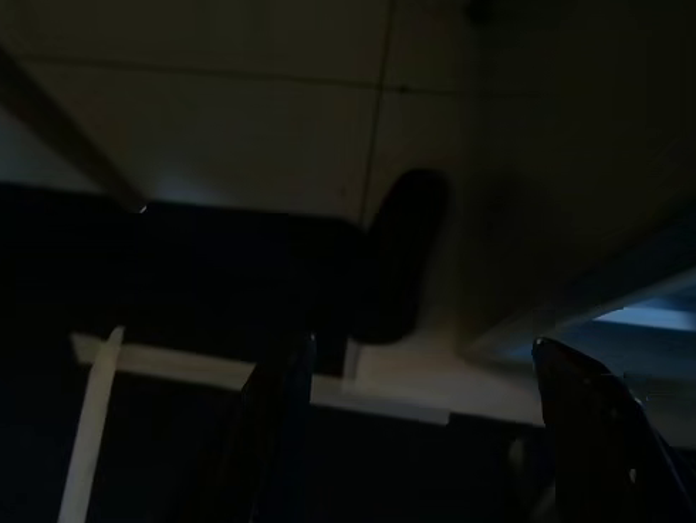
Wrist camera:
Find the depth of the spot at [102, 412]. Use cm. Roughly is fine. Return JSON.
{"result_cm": 70}
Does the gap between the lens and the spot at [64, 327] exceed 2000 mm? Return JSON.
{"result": false}
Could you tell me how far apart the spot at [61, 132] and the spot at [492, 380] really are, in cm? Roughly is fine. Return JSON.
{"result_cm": 53}
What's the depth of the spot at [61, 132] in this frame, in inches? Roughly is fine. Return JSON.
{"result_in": 23}
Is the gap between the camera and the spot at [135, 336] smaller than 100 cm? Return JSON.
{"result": true}
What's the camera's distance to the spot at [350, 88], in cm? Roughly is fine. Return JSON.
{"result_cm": 75}
